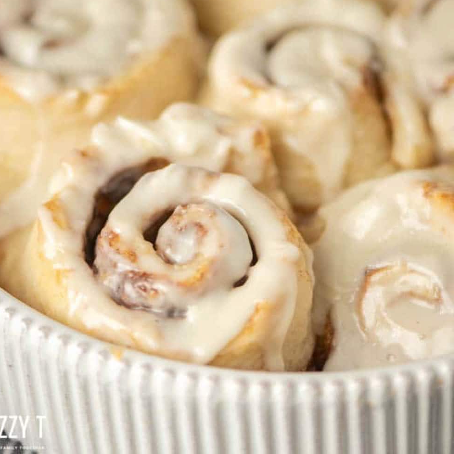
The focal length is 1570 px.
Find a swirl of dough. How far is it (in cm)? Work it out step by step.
Position in the image: (169, 244)
Endpoints: (42, 206), (311, 289)
Span in pixels = √((311 − 42)² + (289 − 206)²) = 282 px
Actual span ≈ 6.8 cm
Depth = focal length × actual span / span in pixels = 1570 × 6.8 / 282 = 37.9 cm
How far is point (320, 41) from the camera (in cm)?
44.3
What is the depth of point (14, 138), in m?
0.429
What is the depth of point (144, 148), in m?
0.403
